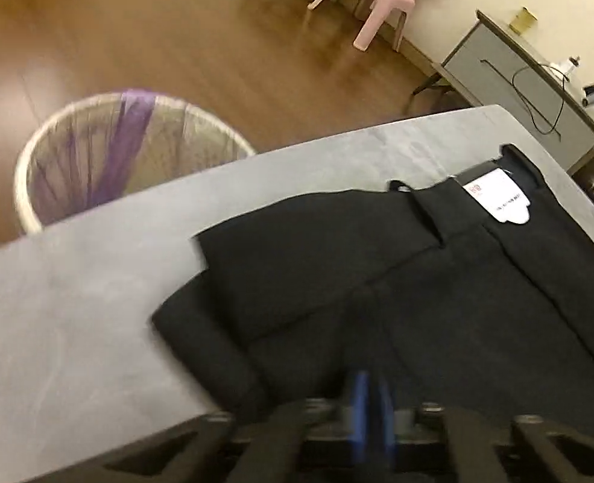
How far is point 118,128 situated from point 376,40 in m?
1.69

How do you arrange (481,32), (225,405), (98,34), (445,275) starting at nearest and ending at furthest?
(225,405) < (445,275) < (98,34) < (481,32)

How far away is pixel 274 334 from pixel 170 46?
1211 mm

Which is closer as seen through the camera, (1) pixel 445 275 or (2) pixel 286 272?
(2) pixel 286 272

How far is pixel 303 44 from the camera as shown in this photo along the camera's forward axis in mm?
1533

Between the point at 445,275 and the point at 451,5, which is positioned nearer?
the point at 445,275

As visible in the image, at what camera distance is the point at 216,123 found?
0.53 meters

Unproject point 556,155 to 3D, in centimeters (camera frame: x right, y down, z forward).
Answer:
(84.3, -30.5, 131.2)

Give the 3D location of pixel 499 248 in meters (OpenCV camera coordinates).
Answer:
(0.125, 0.003, 0.263)

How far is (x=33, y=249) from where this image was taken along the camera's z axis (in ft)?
0.49

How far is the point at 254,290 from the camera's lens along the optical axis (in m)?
0.17

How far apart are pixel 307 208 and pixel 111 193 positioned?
1.446ft

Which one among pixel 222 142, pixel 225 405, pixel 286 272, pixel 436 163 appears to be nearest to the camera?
pixel 225 405

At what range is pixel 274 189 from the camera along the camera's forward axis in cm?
23.0

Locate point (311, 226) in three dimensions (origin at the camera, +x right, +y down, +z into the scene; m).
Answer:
(0.006, -0.006, 0.195)

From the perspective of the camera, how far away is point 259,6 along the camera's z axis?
5.278ft

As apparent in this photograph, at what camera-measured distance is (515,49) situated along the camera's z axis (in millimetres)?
1303

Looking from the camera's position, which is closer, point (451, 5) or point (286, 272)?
point (286, 272)

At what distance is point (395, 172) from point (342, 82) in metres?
1.27

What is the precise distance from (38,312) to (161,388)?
0.166 ft

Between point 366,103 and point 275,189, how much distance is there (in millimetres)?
1311

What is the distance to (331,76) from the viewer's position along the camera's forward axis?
4.797ft

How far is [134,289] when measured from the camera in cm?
16.0
